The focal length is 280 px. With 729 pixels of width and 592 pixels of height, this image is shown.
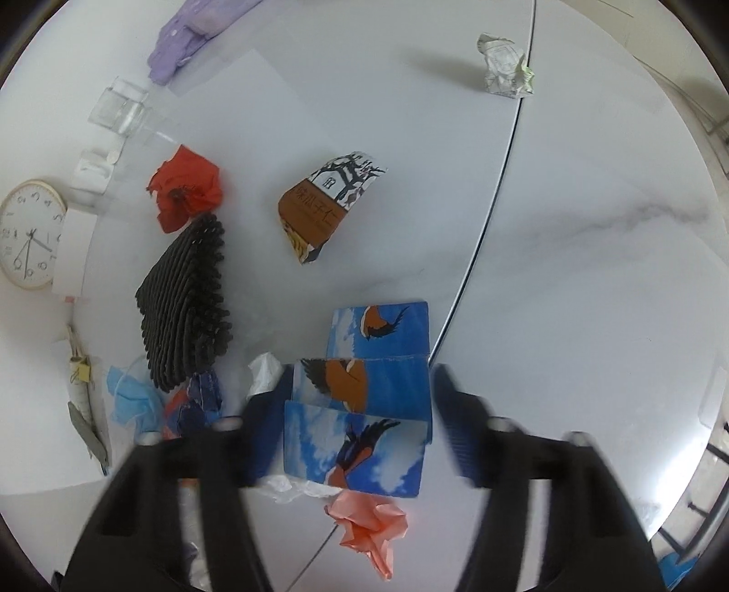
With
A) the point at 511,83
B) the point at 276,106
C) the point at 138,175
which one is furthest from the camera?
the point at 138,175

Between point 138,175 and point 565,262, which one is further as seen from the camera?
point 138,175

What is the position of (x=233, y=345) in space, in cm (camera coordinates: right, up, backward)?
(-9.0, -3.1, -17.7)

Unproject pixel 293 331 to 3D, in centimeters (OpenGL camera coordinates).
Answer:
(-4.1, -1.8, -16.0)

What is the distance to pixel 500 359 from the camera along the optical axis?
0.12 m

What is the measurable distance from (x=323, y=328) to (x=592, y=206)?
16.4 cm

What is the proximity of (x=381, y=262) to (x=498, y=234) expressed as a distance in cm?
6.2

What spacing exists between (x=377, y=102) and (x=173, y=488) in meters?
0.22

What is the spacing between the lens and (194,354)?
0.15m

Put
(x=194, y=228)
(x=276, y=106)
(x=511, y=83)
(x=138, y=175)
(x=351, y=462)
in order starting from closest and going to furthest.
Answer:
(x=351, y=462), (x=511, y=83), (x=194, y=228), (x=276, y=106), (x=138, y=175)

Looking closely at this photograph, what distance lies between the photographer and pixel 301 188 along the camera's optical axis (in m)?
0.14

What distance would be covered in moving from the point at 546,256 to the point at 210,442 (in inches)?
6.12

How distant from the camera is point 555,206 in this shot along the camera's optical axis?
11.3 centimetres

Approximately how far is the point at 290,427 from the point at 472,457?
0.06 m

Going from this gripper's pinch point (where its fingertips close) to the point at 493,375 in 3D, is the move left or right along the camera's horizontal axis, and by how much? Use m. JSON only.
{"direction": "right", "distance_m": 0.061}

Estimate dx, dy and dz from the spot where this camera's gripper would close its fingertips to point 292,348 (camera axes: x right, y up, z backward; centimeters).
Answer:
(-4.3, 0.8, -3.0)

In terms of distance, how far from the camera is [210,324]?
0.16 m

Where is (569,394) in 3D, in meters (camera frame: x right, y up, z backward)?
(0.101, -0.046, -0.105)

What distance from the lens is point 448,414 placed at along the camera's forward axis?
0.09 meters

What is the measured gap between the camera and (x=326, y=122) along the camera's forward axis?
0.541 ft

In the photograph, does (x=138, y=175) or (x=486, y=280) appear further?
(x=138, y=175)

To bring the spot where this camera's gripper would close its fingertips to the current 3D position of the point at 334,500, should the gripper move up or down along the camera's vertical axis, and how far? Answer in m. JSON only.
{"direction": "down", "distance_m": 0.079}

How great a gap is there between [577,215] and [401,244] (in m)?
0.10

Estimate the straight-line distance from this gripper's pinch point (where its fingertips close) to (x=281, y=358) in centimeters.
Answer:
6.1

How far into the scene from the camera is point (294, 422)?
8.8 centimetres

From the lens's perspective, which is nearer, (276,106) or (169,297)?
(169,297)

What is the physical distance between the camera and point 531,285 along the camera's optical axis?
117 millimetres
